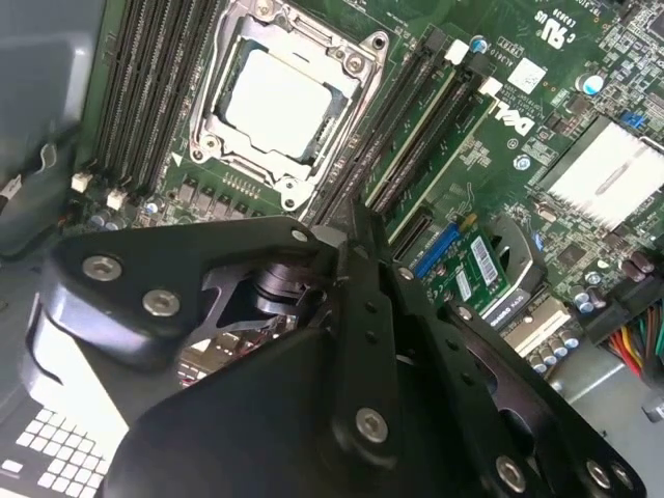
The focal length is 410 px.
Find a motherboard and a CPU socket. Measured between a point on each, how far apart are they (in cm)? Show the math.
Motherboard: pixel (496, 125), depth ≈ 20.0 cm
CPU socket: pixel (288, 87), depth ≈ 19.3 cm
Difference in the image plane ≈ 10.2 cm
Depth difference = 20.0 − 19.3 = 0.7 cm
Distance = √(difference in the image plane² + depth difference²) = √(10.2² + 0.7²) = 10.2 cm
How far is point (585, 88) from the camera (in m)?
0.180
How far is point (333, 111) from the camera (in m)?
0.199
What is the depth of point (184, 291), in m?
0.079
